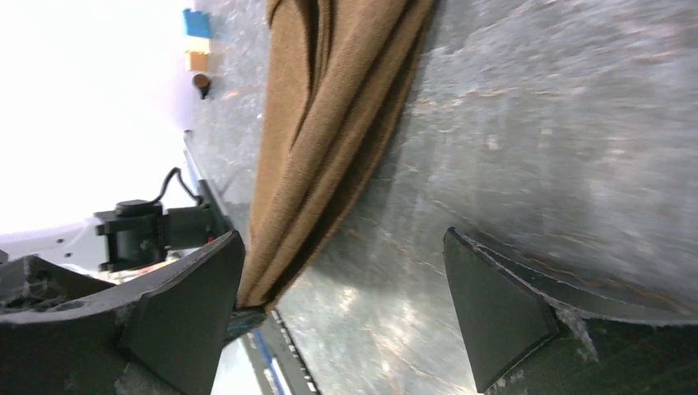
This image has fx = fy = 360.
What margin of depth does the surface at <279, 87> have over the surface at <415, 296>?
94 millimeters
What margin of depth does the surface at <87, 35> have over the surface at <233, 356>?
99 millimeters
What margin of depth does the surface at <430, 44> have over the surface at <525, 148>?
34 millimeters
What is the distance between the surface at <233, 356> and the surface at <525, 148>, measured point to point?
498 millimeters
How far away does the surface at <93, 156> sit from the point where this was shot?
688 millimeters
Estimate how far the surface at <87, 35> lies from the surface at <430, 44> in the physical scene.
683 millimeters
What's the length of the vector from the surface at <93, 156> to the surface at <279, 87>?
610 millimeters
